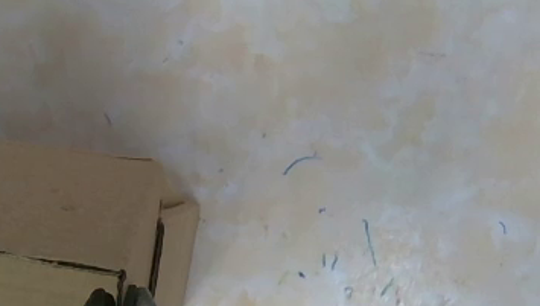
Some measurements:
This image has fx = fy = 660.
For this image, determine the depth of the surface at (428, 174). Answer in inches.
14.2 in

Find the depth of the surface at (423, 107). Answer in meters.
0.361 m

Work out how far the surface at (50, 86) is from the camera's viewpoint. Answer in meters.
0.350 m

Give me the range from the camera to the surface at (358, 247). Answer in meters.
0.358 m

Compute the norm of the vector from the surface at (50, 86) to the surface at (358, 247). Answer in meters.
0.186 m

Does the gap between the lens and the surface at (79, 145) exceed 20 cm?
yep

